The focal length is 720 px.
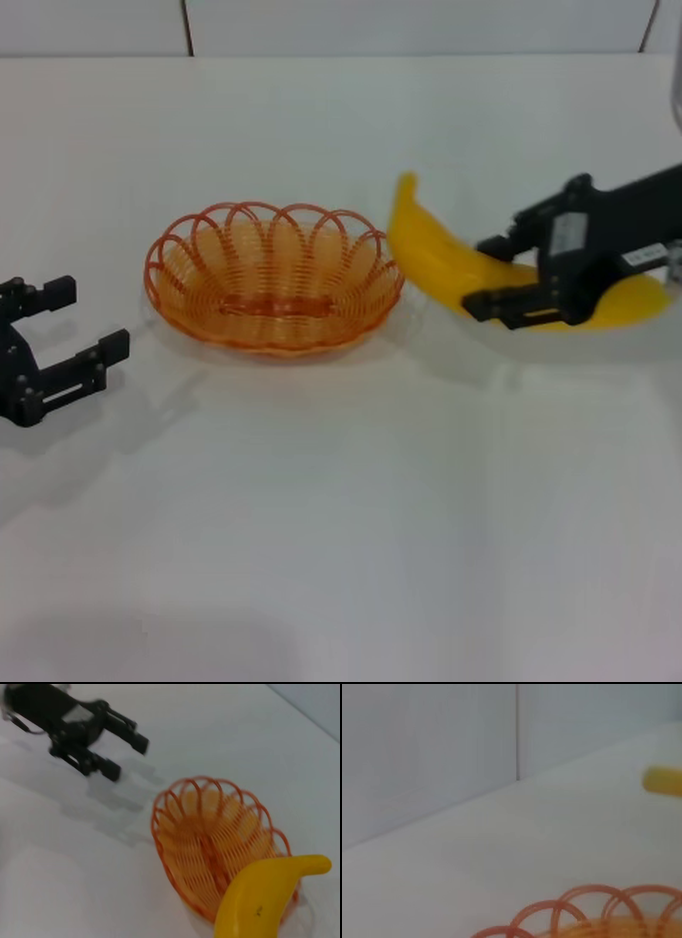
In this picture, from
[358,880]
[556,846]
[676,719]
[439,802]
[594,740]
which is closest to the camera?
[358,880]

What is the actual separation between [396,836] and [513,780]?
159 mm

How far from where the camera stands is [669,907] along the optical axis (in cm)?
38.6

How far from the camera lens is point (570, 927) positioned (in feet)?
1.186

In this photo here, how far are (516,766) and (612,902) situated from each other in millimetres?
312

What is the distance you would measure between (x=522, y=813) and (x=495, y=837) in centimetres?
5.8

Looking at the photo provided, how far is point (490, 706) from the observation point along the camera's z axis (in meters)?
0.627

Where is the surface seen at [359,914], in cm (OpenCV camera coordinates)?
(-9.3, 6.3, 44.3)

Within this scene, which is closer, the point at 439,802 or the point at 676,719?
the point at 439,802

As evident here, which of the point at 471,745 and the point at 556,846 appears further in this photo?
the point at 471,745

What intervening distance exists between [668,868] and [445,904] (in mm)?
156

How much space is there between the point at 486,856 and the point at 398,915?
0.340 feet

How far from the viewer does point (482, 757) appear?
63.5 centimetres

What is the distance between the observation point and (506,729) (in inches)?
25.73

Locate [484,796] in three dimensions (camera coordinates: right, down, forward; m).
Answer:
(-0.024, -0.013, 0.647)

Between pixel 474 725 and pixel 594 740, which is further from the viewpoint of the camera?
pixel 594 740

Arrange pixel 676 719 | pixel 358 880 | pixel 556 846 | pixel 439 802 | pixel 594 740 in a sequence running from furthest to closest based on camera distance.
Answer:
pixel 676 719 → pixel 594 740 → pixel 439 802 → pixel 556 846 → pixel 358 880

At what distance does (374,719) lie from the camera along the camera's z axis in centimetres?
52.3

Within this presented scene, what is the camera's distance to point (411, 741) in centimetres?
56.0

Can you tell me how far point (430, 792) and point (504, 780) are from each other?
99 mm

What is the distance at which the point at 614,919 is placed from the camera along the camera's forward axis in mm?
372

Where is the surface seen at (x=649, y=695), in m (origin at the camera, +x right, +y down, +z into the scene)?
(0.157, -0.134, 0.848)

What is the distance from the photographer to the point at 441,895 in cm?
46.8
